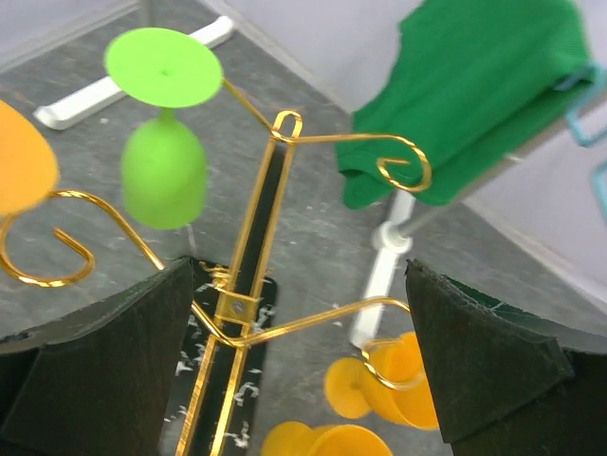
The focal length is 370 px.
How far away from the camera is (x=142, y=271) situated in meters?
0.473

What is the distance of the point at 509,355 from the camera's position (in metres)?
0.076

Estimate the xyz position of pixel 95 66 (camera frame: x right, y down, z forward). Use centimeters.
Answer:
(-32.9, -25.6, 57.9)

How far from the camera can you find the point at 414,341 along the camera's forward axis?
1.227ft

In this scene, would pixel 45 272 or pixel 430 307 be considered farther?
pixel 45 272

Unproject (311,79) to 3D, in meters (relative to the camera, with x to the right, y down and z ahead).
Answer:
(0.016, -0.285, 0.703)

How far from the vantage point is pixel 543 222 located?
2.153ft

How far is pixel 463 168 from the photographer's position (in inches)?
14.26

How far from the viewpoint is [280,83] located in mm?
686

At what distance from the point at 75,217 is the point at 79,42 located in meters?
0.316

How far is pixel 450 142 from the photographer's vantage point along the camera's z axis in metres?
0.345

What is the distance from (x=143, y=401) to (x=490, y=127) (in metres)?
0.319

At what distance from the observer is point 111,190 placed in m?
0.503

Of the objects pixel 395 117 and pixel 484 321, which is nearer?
pixel 484 321

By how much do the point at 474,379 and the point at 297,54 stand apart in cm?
70.6

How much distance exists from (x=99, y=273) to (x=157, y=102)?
0.301 m

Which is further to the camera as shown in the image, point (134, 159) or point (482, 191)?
point (482, 191)
